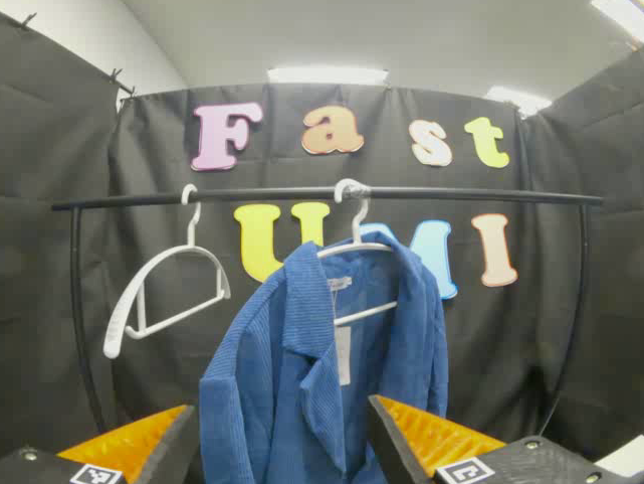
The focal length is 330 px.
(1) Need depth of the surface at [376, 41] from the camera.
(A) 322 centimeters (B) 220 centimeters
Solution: (B) 220 centimeters
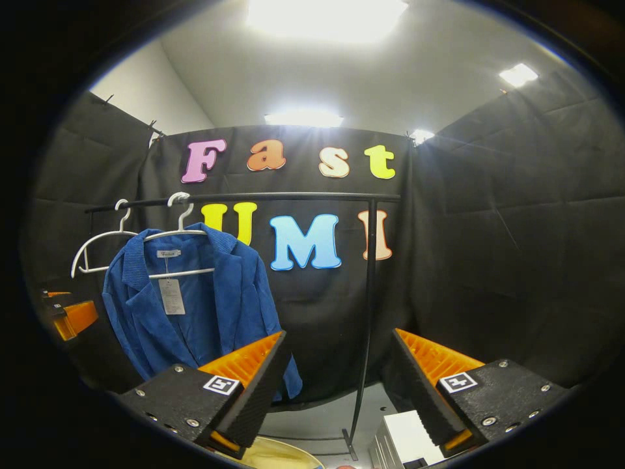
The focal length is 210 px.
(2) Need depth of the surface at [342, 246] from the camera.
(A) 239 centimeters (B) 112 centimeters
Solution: (B) 112 centimeters
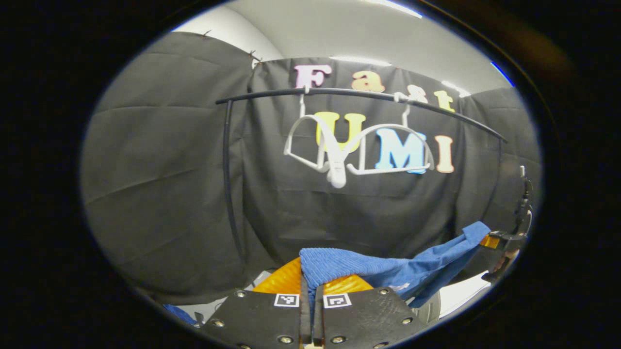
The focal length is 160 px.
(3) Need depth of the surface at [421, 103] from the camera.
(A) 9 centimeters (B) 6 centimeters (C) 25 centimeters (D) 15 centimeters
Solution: (C) 25 centimeters
